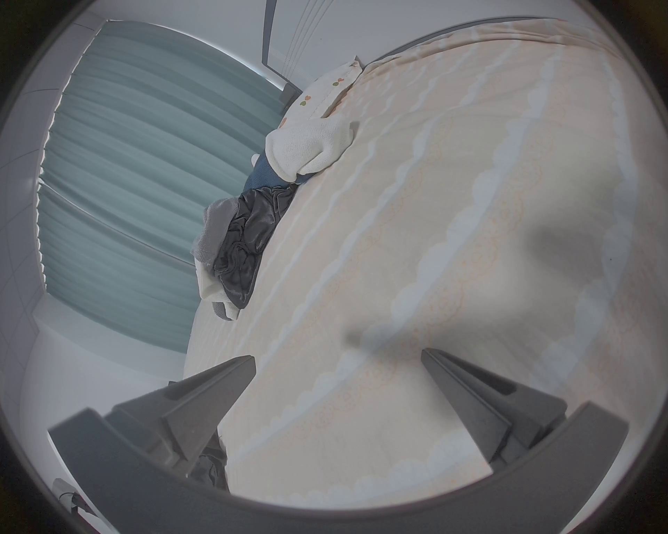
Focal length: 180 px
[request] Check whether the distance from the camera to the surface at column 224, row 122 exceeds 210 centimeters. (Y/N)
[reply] N
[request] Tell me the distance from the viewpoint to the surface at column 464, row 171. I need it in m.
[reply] Somewhere near 0.097 meters.
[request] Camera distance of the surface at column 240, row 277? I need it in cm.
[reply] The camera is 32.3 centimeters from the surface at column 240, row 277.
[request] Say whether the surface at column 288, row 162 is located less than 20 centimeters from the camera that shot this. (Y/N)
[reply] N
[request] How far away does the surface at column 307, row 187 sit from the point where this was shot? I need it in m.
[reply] I'd estimate 0.310 meters.
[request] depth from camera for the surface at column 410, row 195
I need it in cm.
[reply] About 12.8 centimeters.
